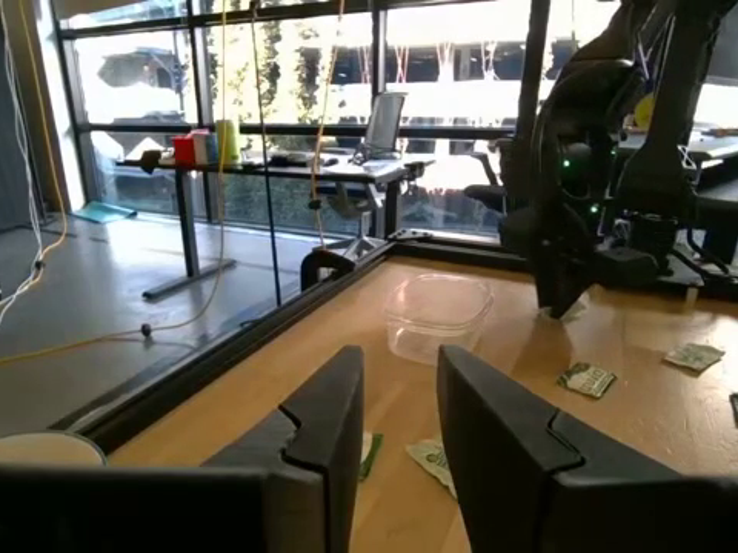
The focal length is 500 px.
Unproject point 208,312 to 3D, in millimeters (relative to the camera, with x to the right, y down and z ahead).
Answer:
(-804, 180, 2440)

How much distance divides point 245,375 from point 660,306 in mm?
511

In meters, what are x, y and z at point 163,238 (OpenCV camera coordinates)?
(-1.526, -0.280, 3.611)

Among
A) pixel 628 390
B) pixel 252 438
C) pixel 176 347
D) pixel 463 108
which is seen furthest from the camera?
pixel 463 108

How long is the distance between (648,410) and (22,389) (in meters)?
2.030

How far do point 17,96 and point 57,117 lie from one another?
30.9 centimetres

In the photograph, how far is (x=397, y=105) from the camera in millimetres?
2593

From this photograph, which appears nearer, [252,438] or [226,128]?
[252,438]

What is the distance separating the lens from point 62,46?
378.5 cm

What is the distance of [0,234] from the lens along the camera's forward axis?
3644mm

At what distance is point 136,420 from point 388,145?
7.756ft

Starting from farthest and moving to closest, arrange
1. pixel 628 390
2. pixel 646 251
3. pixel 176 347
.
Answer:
pixel 176 347
pixel 646 251
pixel 628 390

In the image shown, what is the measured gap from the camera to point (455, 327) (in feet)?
1.584

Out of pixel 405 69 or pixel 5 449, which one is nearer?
pixel 5 449

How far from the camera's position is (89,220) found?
4.083 m

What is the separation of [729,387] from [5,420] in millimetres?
1922

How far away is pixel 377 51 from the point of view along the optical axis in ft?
9.921

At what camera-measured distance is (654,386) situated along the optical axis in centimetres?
46.1

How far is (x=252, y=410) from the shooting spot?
0.405m

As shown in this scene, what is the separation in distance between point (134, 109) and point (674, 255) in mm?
4061

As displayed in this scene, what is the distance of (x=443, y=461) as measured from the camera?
0.356 meters

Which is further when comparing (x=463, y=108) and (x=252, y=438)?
(x=463, y=108)

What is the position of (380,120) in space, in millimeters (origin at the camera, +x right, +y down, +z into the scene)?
(56, -813, 2611)
